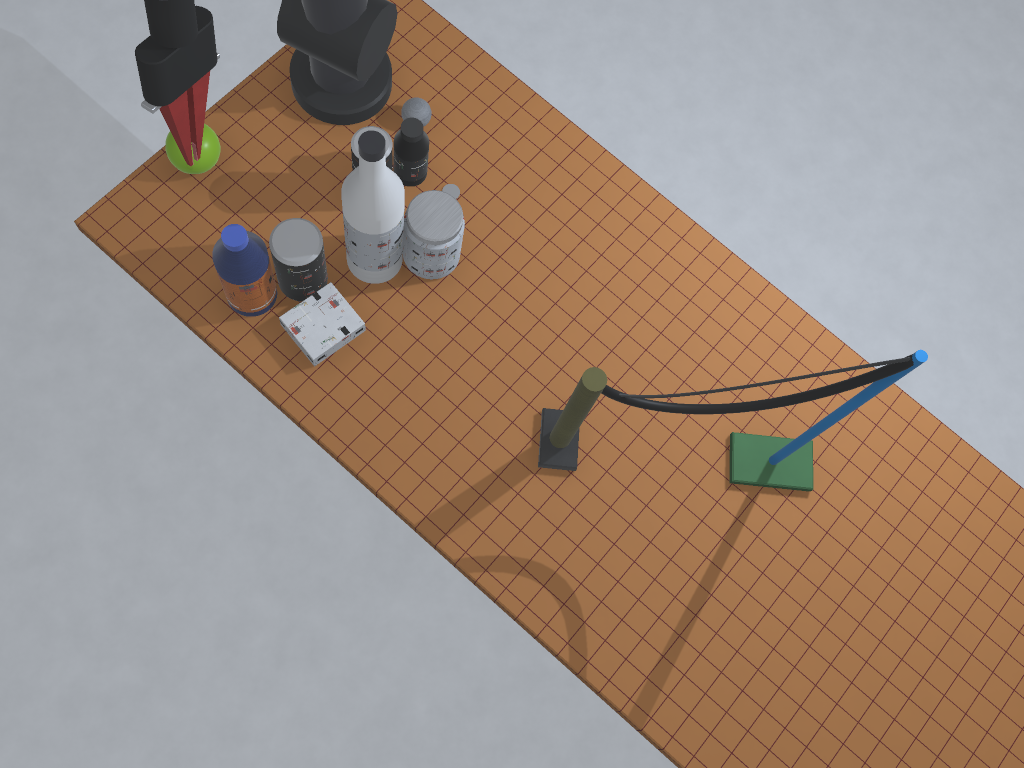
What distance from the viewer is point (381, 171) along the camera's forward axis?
1.203m

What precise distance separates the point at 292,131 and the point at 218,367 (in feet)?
2.513

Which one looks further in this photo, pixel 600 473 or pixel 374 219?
pixel 600 473

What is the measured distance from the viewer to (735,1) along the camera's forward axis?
256.0 cm

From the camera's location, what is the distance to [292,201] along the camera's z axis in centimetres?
146.1

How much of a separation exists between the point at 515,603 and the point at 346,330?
414 millimetres

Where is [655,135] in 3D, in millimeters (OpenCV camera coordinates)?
(328, -568, 2416)

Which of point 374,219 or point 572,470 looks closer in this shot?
point 374,219

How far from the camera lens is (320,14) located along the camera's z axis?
1317mm

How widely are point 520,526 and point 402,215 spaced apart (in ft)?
1.379

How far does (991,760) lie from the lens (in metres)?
1.329

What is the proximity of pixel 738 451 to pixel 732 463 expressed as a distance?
0.061 ft

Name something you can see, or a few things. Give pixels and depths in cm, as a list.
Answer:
- bottle (411,152): 140.7 cm
- ball (416,110): 148.1 cm

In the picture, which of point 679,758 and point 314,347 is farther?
point 314,347

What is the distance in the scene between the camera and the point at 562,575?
52.78 inches

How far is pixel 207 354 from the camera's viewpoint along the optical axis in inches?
84.06

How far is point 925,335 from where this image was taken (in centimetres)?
233.3

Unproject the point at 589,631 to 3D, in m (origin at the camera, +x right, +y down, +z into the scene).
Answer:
(0.097, 0.310, 1.322)
